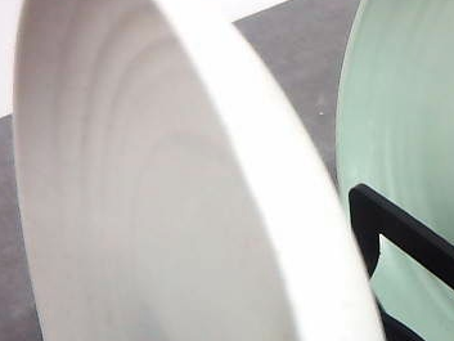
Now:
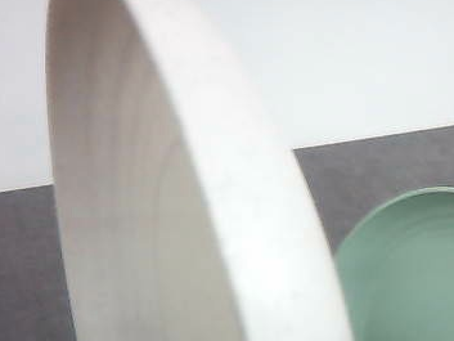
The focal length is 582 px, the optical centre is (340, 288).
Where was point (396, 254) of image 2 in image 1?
[445, 22]
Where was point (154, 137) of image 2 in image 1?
out of view
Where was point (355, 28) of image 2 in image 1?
out of view
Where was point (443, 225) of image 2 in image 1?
out of view
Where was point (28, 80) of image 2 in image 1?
out of view
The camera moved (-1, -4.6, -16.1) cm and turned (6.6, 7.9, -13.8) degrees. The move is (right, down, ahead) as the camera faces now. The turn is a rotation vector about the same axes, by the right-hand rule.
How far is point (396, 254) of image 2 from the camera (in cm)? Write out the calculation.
Match in image 1: (445, 22)
Lens distortion: small
Corrected for the turn = (445, 22) rotated by (-6.6, -7.9, 13.8) degrees = (410, 124)
Parallax in y = 124 - 254 = -130 px
Pixels from centre = 124 - 288 = -164 px
Depth = (focal length * move down - pixels from centre * move ahead) / parallax = (582 * (-4.6) - (-164) * (-16.1)) / (-130) = (-2677.2 - 2640.4) / (-130) = -5317.6 / (-130) = 40.9 cm
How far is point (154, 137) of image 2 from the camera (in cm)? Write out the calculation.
Match in image 1: out of view, so can't triangulate
Depth by eye ~ 18.0 cm
